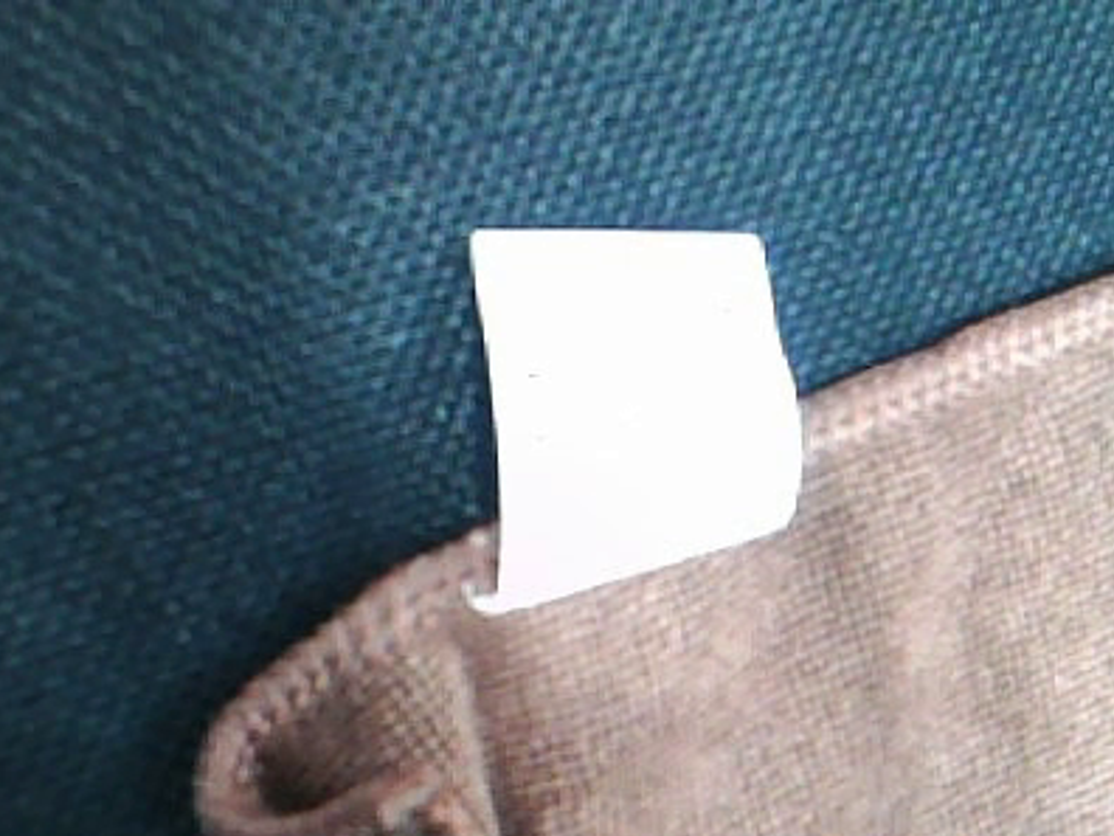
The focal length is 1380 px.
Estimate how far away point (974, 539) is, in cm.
13.1
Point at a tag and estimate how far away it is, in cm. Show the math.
Location: (637, 415)
Opposite edges: (633, 230), (636, 571)
Size in the image = √((636 - 633)² + (571 - 230)²) = 341 px
Real size ≈ 2.8 cm
Distance from the camera = focal length · real size / size in the image = 1380 · 2.8 / 341 = 11.3 cm
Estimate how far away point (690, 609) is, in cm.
12.3
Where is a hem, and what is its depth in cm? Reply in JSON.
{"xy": [353, 817], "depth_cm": 10.5}
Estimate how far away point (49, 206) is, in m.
0.10
